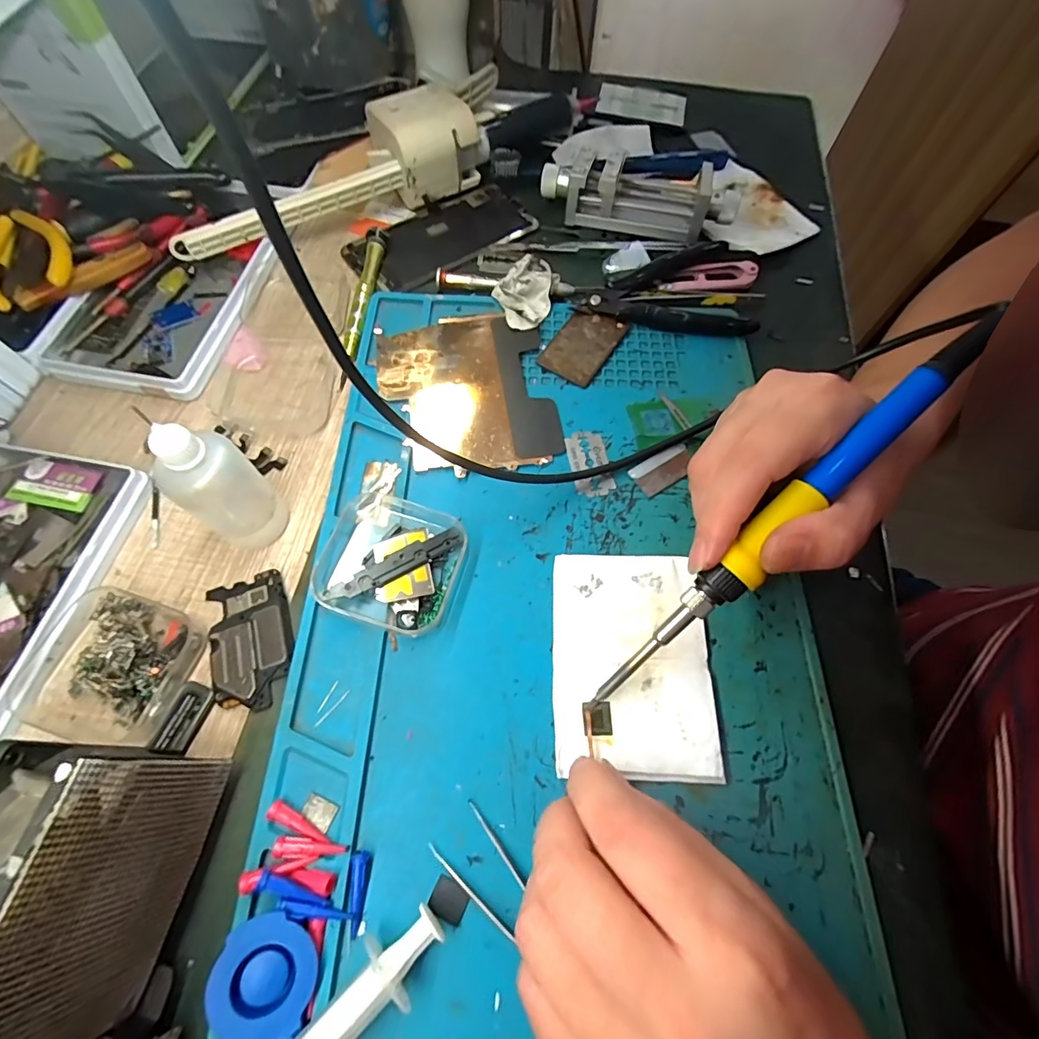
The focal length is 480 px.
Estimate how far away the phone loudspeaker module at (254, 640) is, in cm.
23.2
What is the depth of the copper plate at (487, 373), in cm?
29.2
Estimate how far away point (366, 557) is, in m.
0.230
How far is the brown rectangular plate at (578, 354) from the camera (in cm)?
31.1
